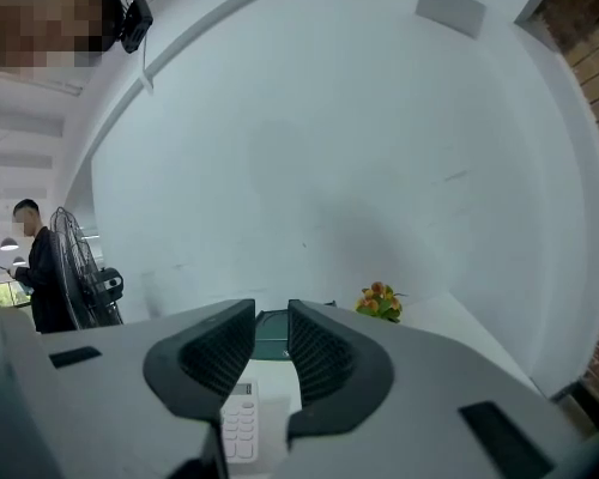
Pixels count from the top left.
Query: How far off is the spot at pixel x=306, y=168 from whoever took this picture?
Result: approx. 514 millimetres
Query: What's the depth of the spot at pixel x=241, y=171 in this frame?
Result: approx. 566 millimetres
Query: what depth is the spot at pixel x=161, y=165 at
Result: approx. 665 millimetres
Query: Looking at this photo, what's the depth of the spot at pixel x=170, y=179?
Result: approx. 658 millimetres
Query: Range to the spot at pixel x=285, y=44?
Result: approx. 441 millimetres
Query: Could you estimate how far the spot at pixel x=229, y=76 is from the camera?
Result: approx. 511 millimetres
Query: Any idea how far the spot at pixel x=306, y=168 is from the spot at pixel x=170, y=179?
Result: approx. 617 millimetres
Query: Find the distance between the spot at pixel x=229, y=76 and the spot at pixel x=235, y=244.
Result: approx. 680 millimetres
